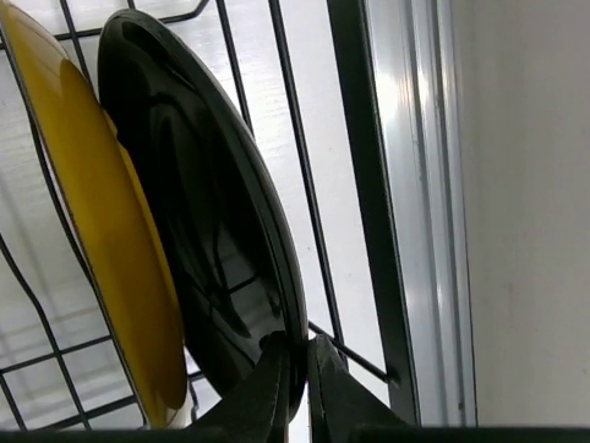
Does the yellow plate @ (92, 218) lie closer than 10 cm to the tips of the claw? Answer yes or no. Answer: yes
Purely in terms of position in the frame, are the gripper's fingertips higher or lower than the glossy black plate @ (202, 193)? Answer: lower
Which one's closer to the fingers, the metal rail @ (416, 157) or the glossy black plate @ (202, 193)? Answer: the glossy black plate
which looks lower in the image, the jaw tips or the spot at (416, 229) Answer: the jaw tips
